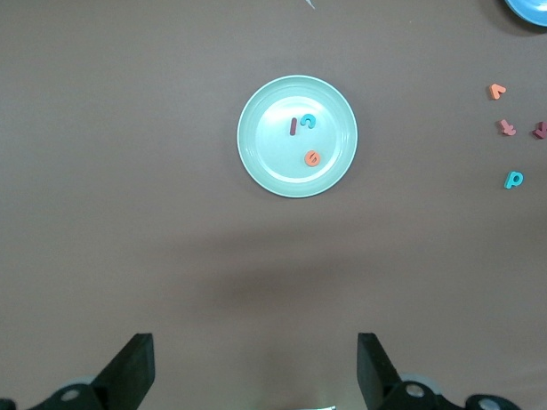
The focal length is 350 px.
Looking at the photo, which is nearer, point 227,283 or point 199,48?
point 199,48

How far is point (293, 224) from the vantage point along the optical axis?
0.615 meters

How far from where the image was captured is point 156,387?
66.7cm

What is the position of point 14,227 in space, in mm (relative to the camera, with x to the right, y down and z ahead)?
(-459, 40, 611)

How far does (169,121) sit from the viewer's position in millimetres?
583

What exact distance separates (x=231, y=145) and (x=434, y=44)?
0.377 meters

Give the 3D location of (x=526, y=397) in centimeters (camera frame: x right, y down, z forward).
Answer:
(51.1, 39.0, 67.9)

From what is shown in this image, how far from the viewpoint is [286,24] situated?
56.0cm

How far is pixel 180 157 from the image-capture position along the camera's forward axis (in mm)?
594

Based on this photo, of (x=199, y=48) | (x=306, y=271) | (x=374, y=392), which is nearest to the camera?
(x=374, y=392)

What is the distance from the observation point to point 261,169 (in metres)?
0.586

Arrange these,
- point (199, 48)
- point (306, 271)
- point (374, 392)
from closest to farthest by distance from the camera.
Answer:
point (374, 392) < point (199, 48) < point (306, 271)

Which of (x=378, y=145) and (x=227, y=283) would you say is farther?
(x=227, y=283)

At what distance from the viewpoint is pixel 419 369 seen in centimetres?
66.6

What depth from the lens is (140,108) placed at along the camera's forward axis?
22.82 inches

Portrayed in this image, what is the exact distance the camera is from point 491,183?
0.606 meters

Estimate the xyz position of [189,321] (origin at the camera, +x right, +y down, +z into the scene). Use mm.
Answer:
(-157, 219, 644)

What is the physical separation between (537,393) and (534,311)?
0.588ft

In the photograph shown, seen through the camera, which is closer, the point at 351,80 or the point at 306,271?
the point at 351,80

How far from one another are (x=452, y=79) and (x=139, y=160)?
0.549 m

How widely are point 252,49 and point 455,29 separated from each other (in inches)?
13.28

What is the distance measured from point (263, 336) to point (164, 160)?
0.371 meters

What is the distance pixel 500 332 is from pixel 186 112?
0.716 m
